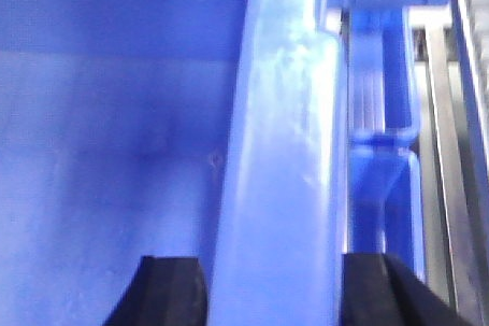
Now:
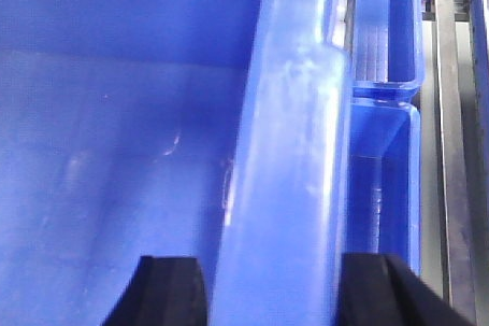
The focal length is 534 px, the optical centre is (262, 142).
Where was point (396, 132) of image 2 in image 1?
[396, 179]
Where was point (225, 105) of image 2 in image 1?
hidden
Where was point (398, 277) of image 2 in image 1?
on the gripper
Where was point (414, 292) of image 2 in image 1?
on the gripper
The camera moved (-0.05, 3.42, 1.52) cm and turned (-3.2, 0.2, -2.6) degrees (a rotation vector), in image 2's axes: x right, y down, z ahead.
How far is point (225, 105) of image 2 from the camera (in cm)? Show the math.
In image 1: hidden, so can't triangulate
Depth ~ 32.1 cm
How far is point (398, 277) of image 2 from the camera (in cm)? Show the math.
In image 1: it moves with the camera, so can't triangulate
Depth ~ 10.3 cm
